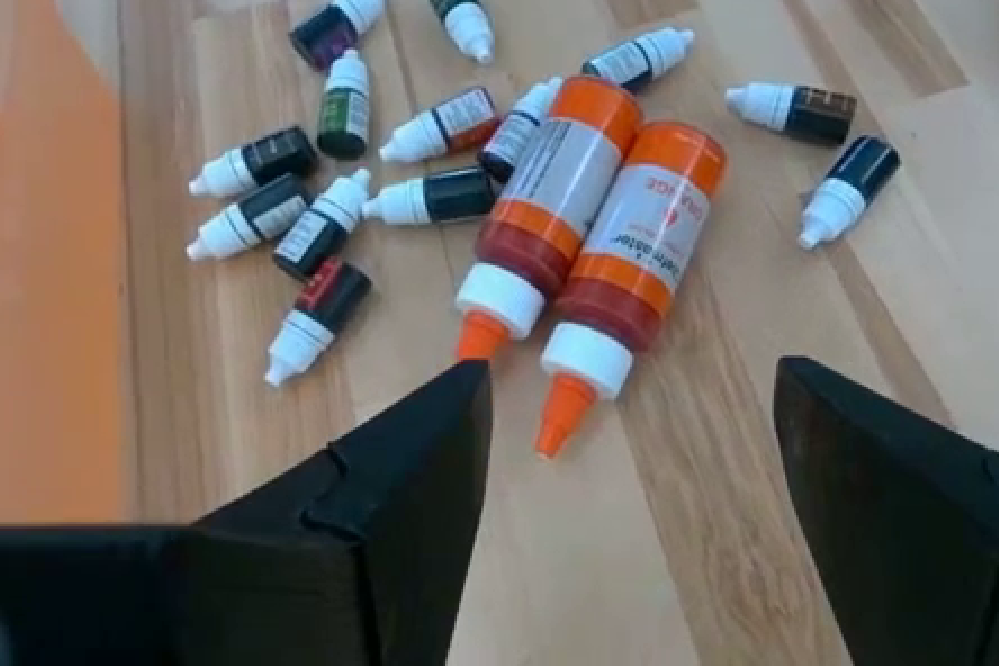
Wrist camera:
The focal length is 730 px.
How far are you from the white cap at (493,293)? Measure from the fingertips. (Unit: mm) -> 132 mm, roughly.
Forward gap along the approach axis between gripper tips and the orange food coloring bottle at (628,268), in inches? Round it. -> The orange food coloring bottle at (628,268) is 5 in ahead.
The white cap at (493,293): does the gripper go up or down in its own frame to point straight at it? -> In the gripper's frame, the vertical direction toward the white cap at (493,293) is down.
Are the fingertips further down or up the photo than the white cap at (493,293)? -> The fingertips are further down in the photo.
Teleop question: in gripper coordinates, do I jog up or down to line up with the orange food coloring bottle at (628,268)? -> For pointing at the orange food coloring bottle at (628,268), the required vertical shift in the gripper's frame is down.
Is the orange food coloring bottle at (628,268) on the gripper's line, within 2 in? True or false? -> true
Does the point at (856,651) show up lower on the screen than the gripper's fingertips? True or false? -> True.
